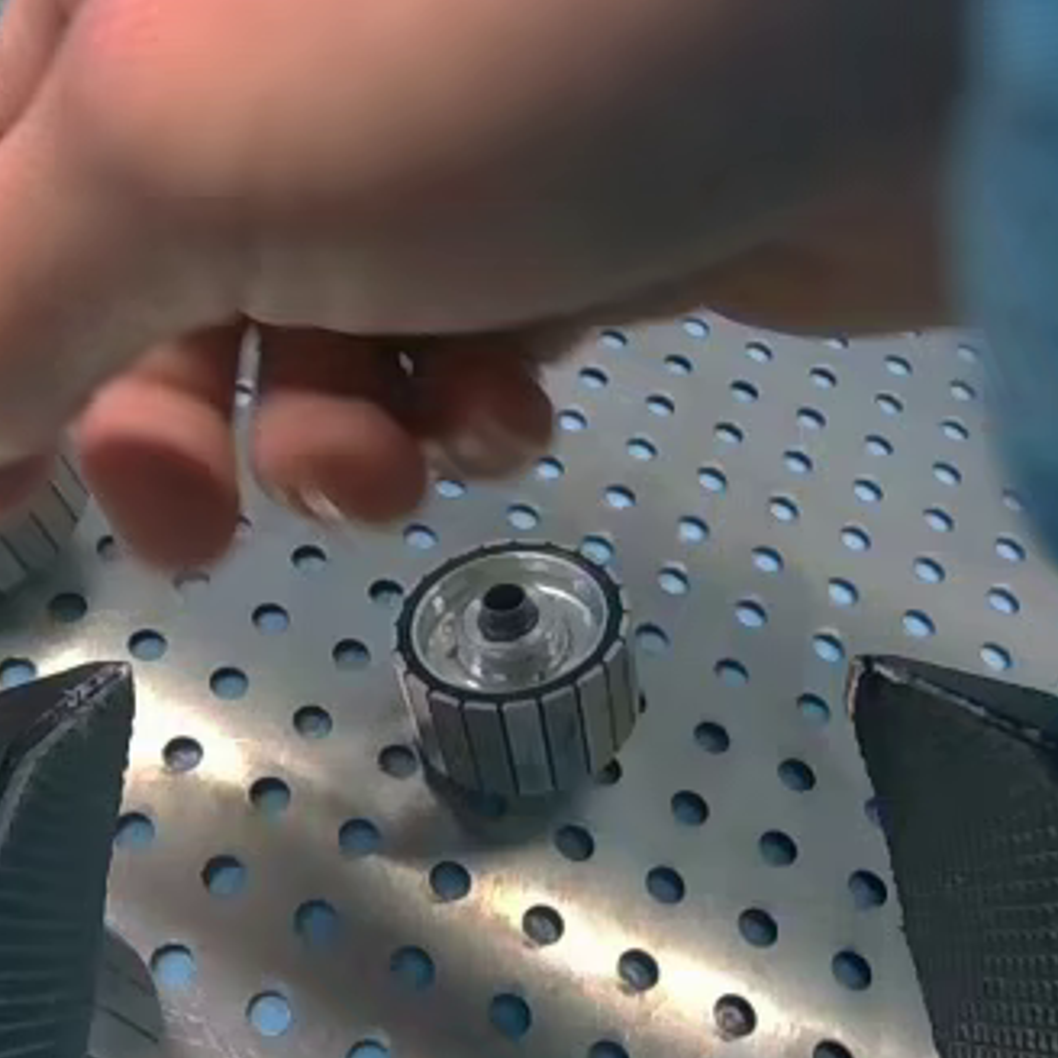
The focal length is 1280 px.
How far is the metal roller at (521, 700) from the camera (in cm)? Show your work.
Actual span: about 4.1 cm
Edges: (499, 547), (536, 796)
Span in pixels = sqrt((536 - 499)^2 + (796 - 547)^2) = 252 px
Distance from the camera = focal length * actual span / span in pixels = 1280 * 4.1 / 252 = 20.8 cm
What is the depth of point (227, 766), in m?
0.207
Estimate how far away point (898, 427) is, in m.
0.289
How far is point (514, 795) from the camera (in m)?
0.199
